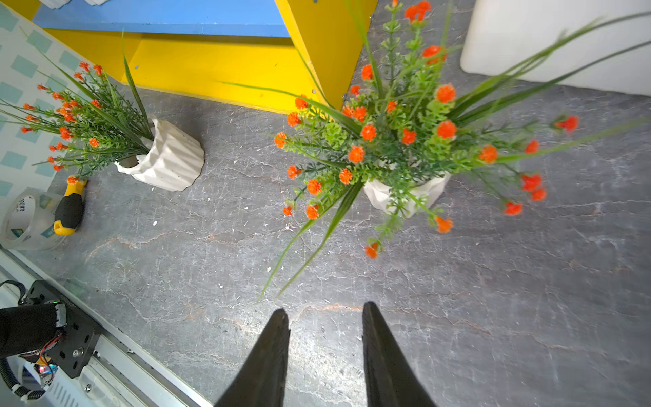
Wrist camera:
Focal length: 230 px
Q: farther from camera: the surface at <453, 327> than the surface at <123, 184>?
A: No.
Q: Range to the surface at <563, 307>? Measure in centimeters. Number only.
A: 20.6
Q: Less than 16 cm between the lens and the surface at <214, 117>?
A: No.
Q: Which is the more distant of the surface at <439, 394> and the surface at <102, 131>?
A: surface at <102, 131>
Q: What is the direct line distance between the surface at <99, 393> and the surface at <102, 131>? Measure in centimeters. Number only.
A: 33.9
Q: Quick check: how far is the surface at <439, 394> from the surface at <214, 117>? Measure in centimeters. Number only.
A: 46.0
